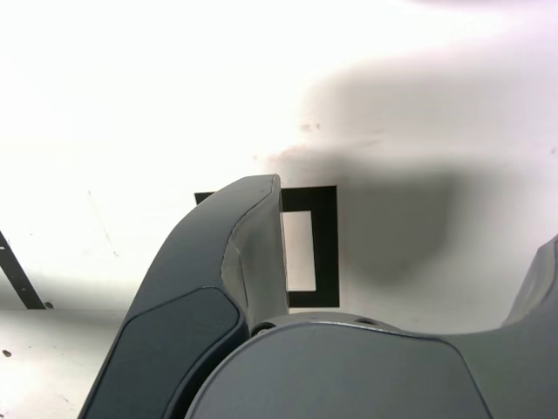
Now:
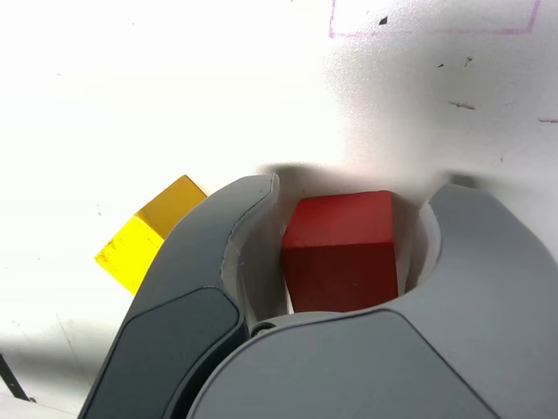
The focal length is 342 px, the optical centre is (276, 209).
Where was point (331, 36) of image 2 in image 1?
out of view
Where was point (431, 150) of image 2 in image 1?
out of view
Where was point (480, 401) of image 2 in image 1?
on the gripper
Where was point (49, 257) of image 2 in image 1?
[62, 63]
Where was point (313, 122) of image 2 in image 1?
out of view
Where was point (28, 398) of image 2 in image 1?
[43, 305]
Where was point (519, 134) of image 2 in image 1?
out of view
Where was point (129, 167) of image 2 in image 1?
out of view
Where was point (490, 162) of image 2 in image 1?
out of view
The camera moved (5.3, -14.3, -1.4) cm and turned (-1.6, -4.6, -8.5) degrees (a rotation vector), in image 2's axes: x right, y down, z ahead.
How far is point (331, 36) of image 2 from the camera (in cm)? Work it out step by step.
Match in image 1: out of view, so can't triangulate
Estimated depth ≈ 12.1 cm
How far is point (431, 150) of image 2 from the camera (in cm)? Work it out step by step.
Match in image 1: out of view, so can't triangulate
Estimated depth ≈ 13.1 cm
